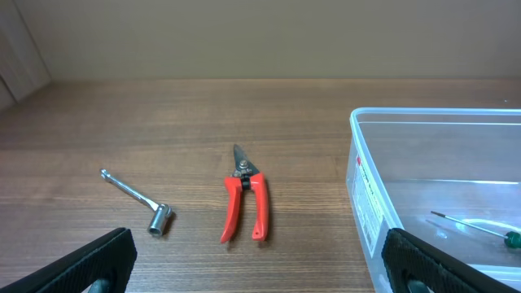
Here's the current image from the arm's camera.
Q: lateral offset of the container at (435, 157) from the end effector's fingertips.
(a) 206 mm to the right
(b) 206 mm to the left
Answer: a
Measure the sideways offset of the red pliers from the jaws.
Answer: 18 mm to the left.
The printed label sits on which side of the fingers, left or right?
(a) left
(b) right
Answer: b
Determine if the end effector, advanced 80 mm along its pointing direction, would still be short of the container.
(a) Yes
(b) No
Answer: a
how far is the red pliers in front of gripper along the direction its pointing
(a) 152 mm
(b) 215 mm
Answer: b
